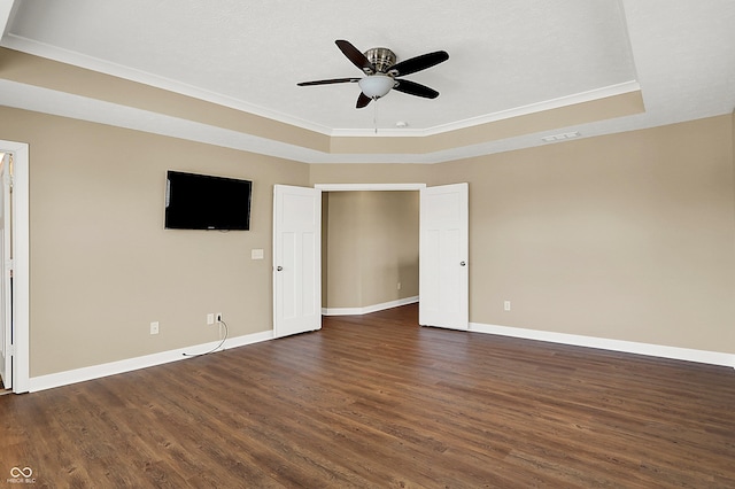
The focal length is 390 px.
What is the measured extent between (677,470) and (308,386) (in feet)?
8.59

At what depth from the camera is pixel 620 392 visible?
3.33 meters

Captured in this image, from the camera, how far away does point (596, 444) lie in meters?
2.47

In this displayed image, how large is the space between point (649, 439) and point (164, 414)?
3362 mm

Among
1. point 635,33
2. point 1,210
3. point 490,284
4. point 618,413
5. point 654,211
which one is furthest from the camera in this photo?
point 490,284

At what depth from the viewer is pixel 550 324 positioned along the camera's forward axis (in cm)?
502

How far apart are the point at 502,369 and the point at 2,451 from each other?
155 inches

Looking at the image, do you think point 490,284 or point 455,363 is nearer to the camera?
point 455,363

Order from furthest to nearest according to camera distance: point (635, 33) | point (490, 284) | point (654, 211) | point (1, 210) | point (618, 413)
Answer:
point (490, 284), point (654, 211), point (1, 210), point (618, 413), point (635, 33)

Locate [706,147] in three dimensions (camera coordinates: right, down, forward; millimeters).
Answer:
(3495, -999, 4043)

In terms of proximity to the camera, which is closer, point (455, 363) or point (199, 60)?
point (199, 60)

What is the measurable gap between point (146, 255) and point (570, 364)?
457 centimetres

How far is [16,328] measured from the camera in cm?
335

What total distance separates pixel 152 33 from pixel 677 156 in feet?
16.7

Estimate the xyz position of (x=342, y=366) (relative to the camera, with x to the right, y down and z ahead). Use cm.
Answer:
(-26, 127, 407)

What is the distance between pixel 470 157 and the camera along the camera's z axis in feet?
18.6

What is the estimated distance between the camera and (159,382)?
3.61 m

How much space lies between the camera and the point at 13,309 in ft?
11.1

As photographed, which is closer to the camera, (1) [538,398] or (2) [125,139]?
(1) [538,398]

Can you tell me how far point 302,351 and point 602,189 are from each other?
4.04 meters

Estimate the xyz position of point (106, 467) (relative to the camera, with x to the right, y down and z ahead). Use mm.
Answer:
(-1501, 1284, 2256)

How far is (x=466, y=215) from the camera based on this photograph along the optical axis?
5625mm

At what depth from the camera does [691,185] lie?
13.5 feet
